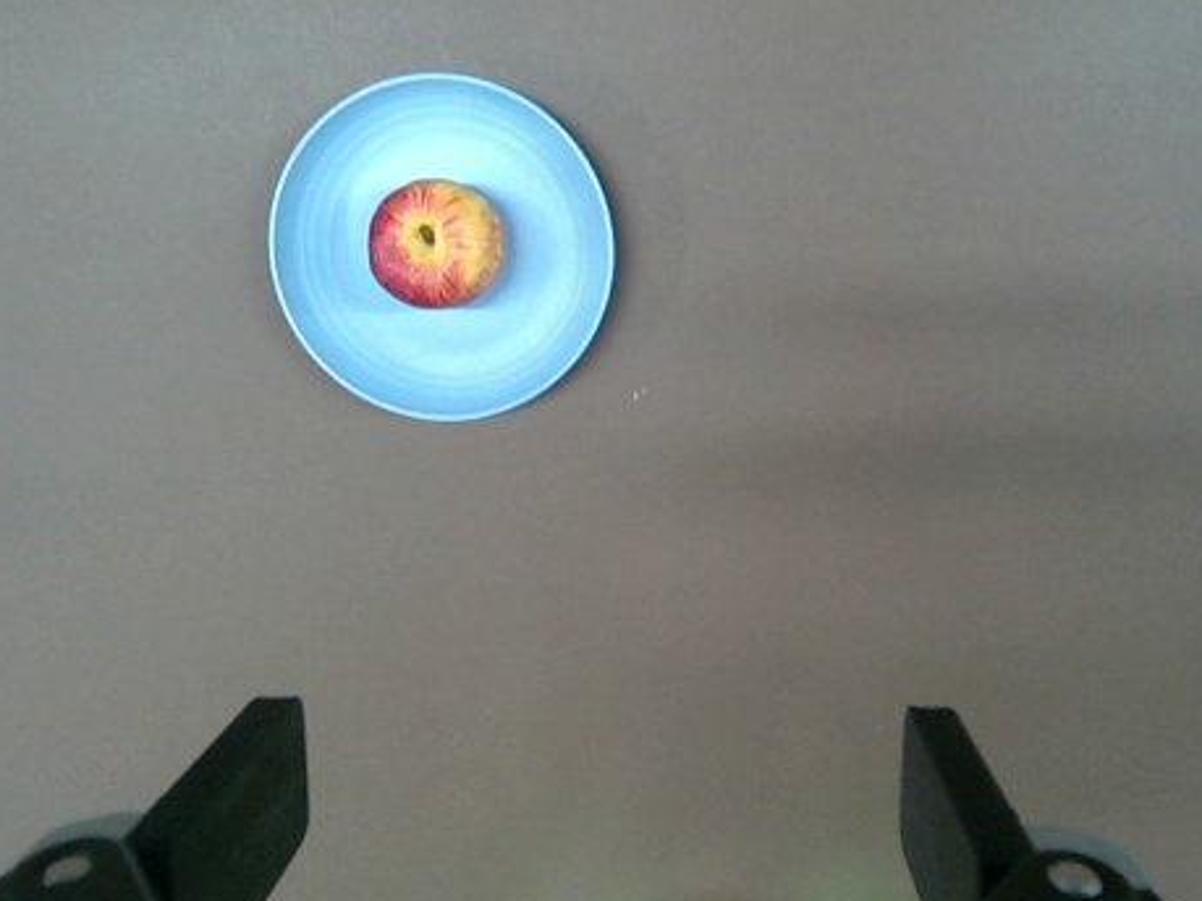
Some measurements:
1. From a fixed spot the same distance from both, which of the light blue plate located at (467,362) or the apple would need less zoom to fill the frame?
The light blue plate
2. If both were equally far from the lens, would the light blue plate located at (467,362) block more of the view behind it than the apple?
Yes
